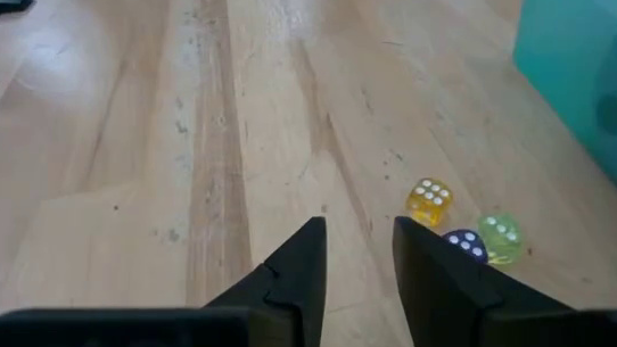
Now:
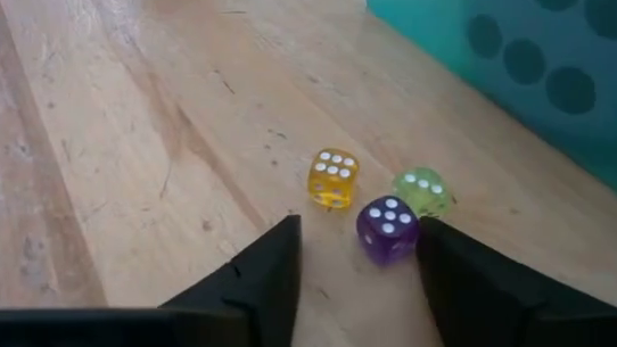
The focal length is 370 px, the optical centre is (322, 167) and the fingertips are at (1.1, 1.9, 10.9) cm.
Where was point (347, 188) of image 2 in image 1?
[437, 213]
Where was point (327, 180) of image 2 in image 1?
[422, 202]
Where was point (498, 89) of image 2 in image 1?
[615, 166]
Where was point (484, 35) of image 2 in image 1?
[611, 113]
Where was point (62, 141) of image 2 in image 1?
[245, 121]
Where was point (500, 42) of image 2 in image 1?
out of view
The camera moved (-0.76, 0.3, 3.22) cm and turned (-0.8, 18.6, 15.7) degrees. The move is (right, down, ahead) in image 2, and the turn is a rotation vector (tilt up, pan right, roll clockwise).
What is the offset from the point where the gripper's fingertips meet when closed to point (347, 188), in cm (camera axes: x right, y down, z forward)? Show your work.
Same point in image 1: (437, 213)
Lens distortion: small
Without the rotation = (437, 213) rotated by (0.8, -18.6, -15.7) degrees = (322, 190)
Parallax in x = 322 - 347 = -25 px
Pixels from centre = 322 - 322 = 0 px
Depth = (focal length * move right - pixels from centre * move ahead) / parallax = (370 * (-0.76) - 0 * 3.22) / (-25) = (-281.2 - 0) / (-25) = -281.2 / (-25) = 11.2 cm
Right of the camera = (x - centre x) * depth / focal length = (347 - 322) * 11.2 / 370 = 0.8 cm
Down from the camera = (y - centre y) * depth / focal length = (188 - 167) * 11.2 / 370 = 0.6 cm
From the fingertips = (right, down, depth) - fingertips = (0.8, 0.6, 11.2) - (1.1, 1.9, 10.9) = (-0.3, -1.3, 0.3) cm
Between the fingers? maybe
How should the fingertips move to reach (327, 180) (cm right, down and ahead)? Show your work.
Same point in image 1: (422, 202)
Lens distortion: small
Without the rotation = (422, 202) rotated by (0.8, -18.6, -15.7) degrees = (306, 184)
Parallax in x = 306 - 327 = -21 px
Pixels from centre = 306 - 322 = -16 px
Depth = (focal length * move right - pixels from centre * move ahead) / parallax = (370 * (-0.76) - (-16) * 3.22) / (-21) = (-281.2 - (-51.52)) / (-21) = -229.68 / (-21) = 10.9 cm
Right of the camera = (x - centre x) * depth / focal length = (327 - 322) * 10.9 / 370 = 0.1 cm
Down from the camera = (y - centre y) * depth / focal length = (180 - 167) * 10.9 / 370 = 0.4 cm
From the fingertips = (right, down, depth) - fingertips = (0.1, 0.4, 10.9) - (1.1, 1.9, 10.9) = (-1.0, -1.5, 0.0) cm
Between the fingers? maybe
